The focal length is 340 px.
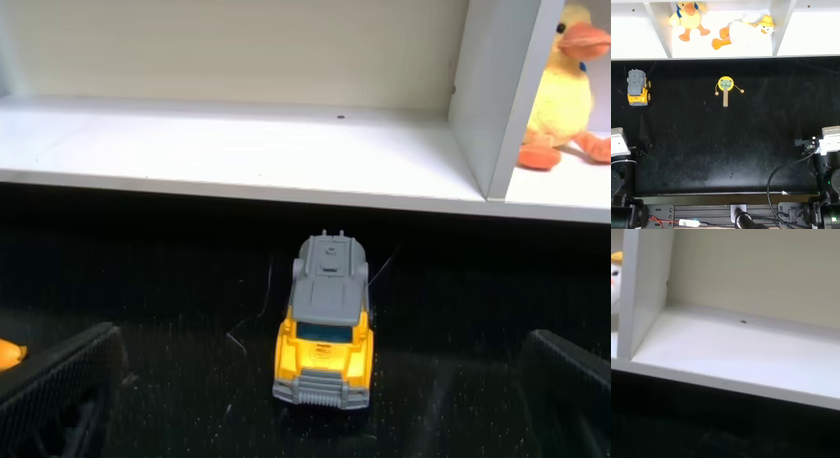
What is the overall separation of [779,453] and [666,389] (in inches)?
6.53

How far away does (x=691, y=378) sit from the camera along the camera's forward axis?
1.025ft

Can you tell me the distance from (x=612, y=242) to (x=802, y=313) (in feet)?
0.922

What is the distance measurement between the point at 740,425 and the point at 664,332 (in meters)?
0.140

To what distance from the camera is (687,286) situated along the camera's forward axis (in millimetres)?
484

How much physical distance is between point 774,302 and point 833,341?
99 mm

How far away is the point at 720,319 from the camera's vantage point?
17.90 inches

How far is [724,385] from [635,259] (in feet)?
0.445

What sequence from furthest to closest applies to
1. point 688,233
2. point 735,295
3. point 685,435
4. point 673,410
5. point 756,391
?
point 735,295 → point 688,233 → point 673,410 → point 685,435 → point 756,391

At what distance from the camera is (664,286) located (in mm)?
435

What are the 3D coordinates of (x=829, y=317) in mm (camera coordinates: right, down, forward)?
(152, -37, 507)

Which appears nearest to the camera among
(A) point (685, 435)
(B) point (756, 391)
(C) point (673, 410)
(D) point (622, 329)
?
(D) point (622, 329)

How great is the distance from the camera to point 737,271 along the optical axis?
0.476 m

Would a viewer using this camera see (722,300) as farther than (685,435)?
Yes

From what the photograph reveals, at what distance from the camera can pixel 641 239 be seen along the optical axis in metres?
0.273

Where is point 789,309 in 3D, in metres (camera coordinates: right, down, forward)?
(0.092, -0.049, 0.501)

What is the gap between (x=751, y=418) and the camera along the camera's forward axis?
0.408 m

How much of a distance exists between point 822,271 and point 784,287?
5.5cm

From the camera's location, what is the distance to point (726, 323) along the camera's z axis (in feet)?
1.478

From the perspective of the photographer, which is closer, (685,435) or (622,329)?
(622,329)

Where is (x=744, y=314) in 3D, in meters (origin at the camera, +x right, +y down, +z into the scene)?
(0.026, -0.041, 0.496)

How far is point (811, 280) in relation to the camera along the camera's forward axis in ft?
1.582

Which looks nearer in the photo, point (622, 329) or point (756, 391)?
point (622, 329)
